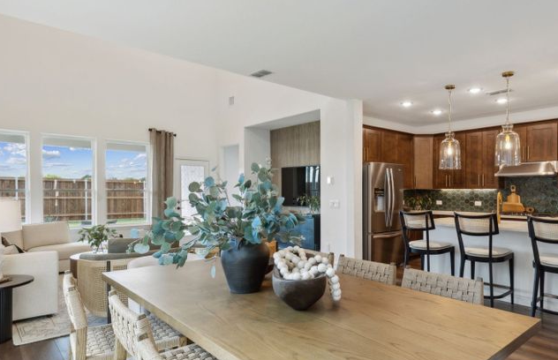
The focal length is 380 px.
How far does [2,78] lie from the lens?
686 centimetres

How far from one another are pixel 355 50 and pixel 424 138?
408 centimetres

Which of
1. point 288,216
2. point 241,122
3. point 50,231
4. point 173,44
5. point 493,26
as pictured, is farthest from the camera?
point 241,122

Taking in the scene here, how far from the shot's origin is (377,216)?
539cm

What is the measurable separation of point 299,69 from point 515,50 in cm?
201

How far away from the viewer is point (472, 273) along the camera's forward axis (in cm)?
380

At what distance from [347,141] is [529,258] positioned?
8.68ft

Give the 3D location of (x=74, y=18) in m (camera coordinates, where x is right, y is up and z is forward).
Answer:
(-1.42, 1.14, 2.94)

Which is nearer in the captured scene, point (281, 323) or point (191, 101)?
point (281, 323)

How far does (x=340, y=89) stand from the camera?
4.62 m

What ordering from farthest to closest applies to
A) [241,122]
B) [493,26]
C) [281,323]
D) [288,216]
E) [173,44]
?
[241,122], [173,44], [493,26], [288,216], [281,323]

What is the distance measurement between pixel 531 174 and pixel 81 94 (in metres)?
7.84

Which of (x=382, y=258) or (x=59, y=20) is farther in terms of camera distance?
(x=382, y=258)

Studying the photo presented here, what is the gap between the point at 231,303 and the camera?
1.66m

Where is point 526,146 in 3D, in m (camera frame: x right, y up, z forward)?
(3.89, 0.52, 5.49)

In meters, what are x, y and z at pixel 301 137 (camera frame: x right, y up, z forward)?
(0.45, 0.78, 6.99)

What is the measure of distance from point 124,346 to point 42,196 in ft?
21.6

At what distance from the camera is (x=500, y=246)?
3.95m

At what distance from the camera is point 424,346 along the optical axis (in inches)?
44.3

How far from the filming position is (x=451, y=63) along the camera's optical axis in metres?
3.54

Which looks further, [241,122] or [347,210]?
[241,122]

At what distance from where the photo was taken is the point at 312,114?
6.16 meters

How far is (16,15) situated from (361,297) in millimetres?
3111
